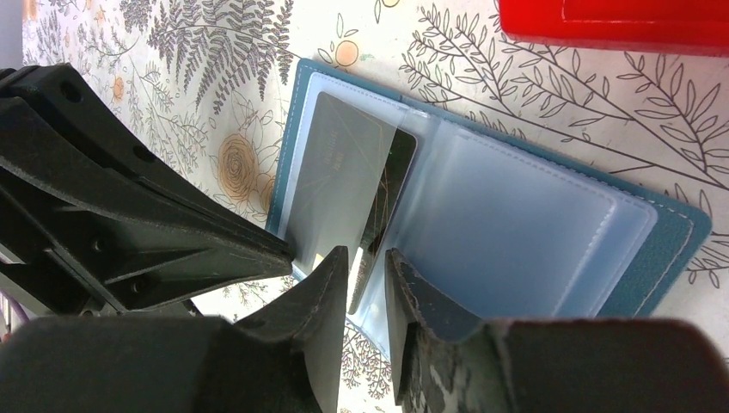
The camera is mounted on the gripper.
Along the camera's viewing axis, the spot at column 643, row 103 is 10.2 cm out.
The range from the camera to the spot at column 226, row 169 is 22.4 cm.
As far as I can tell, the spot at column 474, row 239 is 12.3 cm from the camera.
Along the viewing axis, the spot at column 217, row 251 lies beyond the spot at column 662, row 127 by 6.7 cm.
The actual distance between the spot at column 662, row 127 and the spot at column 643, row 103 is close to 0.8 cm.
